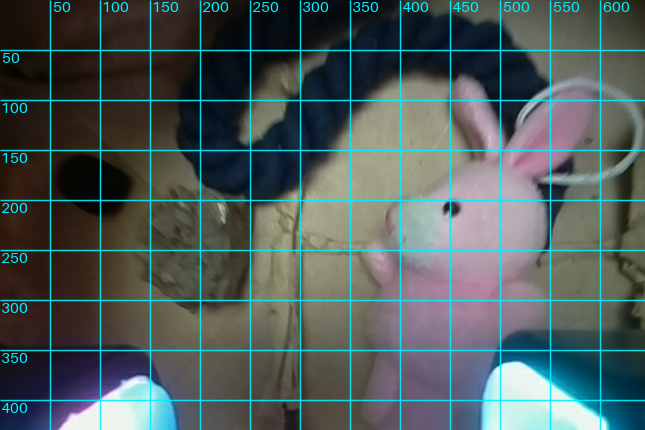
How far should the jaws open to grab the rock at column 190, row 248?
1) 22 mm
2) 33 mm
2
